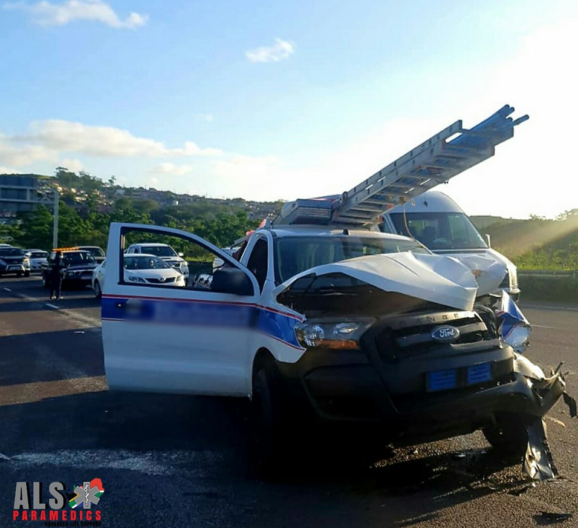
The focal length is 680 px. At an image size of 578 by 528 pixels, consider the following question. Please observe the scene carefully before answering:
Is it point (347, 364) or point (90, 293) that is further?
point (90, 293)

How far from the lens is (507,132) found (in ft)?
26.1

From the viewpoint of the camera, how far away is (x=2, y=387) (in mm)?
8208

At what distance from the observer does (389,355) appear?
4.43 m

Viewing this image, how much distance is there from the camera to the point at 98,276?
21948mm

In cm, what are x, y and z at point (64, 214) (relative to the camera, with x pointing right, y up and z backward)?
(-2239, 498, -6804)

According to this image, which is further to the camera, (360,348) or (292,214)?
(292,214)

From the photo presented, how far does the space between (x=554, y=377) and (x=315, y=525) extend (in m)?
2.21

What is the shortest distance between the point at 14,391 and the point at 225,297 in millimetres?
3783

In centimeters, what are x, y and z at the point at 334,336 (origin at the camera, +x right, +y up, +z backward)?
(30, -48, -451)

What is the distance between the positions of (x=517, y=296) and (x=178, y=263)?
1520 centimetres

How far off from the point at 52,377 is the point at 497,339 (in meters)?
6.13

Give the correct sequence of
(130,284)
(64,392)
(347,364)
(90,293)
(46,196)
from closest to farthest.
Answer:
(347,364) → (130,284) → (64,392) → (90,293) → (46,196)

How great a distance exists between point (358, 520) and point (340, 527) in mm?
158

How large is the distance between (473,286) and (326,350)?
1214 millimetres

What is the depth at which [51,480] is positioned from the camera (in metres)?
4.91

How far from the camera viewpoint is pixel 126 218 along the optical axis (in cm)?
5883

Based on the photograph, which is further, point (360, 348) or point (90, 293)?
point (90, 293)

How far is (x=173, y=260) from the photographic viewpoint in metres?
24.3

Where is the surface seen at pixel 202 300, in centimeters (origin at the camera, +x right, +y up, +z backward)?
(-72, -30, -564)

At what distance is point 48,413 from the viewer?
691 centimetres

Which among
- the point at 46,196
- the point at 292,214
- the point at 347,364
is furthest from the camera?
the point at 46,196

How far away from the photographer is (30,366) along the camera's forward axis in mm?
9590
